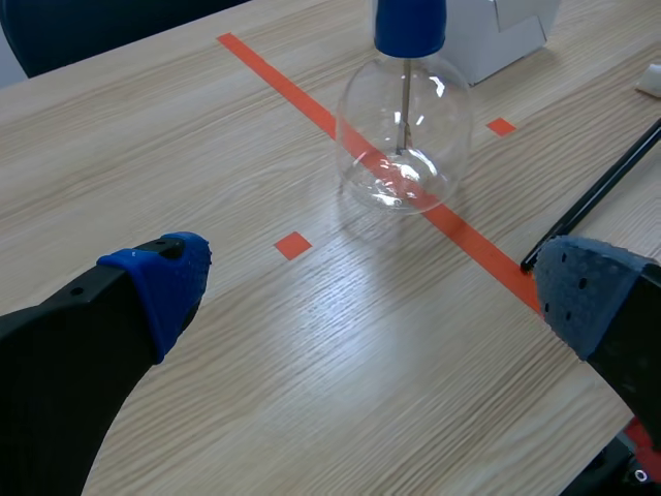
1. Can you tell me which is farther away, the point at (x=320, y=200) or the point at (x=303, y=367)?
the point at (x=320, y=200)
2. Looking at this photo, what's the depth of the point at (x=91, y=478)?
20.5 cm
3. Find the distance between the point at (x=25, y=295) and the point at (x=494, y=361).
30.7 cm
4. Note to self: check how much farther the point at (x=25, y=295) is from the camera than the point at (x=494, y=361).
4.4 cm
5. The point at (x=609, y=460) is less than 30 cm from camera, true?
yes
